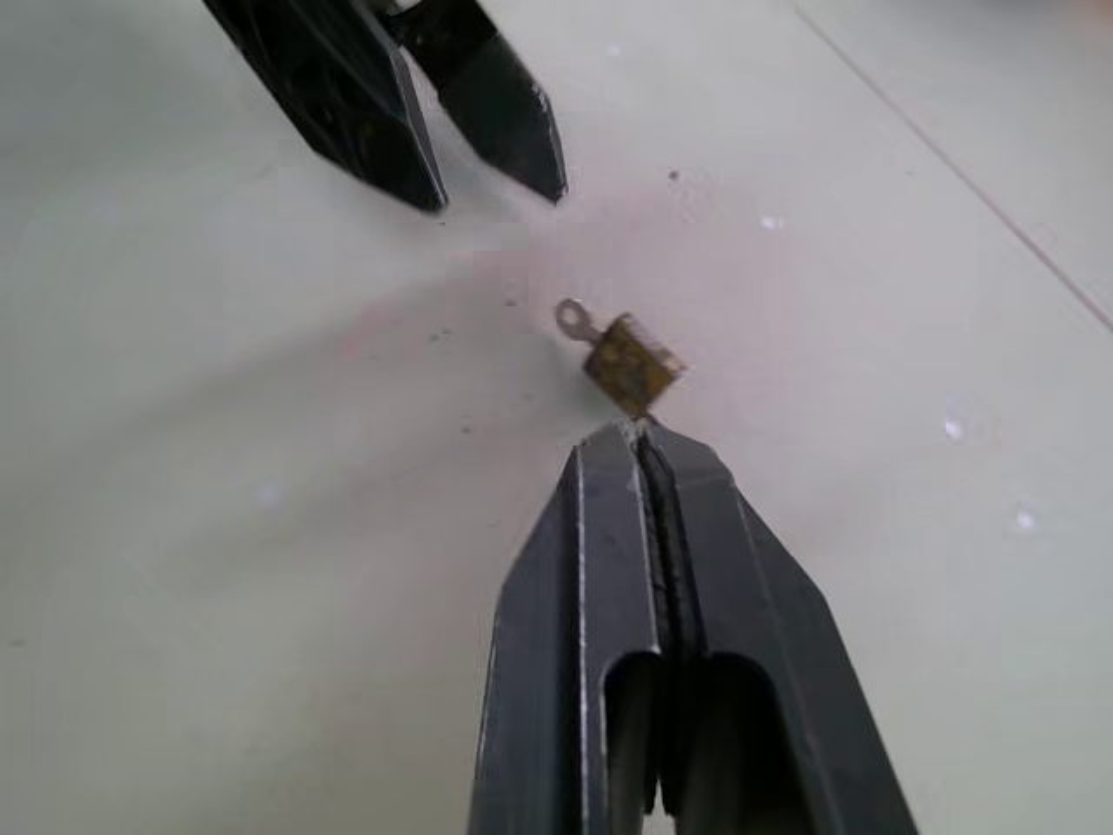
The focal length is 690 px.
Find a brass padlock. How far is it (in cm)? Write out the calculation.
Pixel: (632, 366)
Opposite edges: (587, 374), (638, 323)
Span in pixels = √((638 - 587)² + (374 - 323)²) = 72 px
Real span ≈ 2.2 cm
Depth = focal length × real span / span in pixels = 690 × 2.2 / 72 = 21.1 cm
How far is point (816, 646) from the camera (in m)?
0.061
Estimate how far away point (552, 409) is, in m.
0.200
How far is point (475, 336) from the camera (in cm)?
20.3
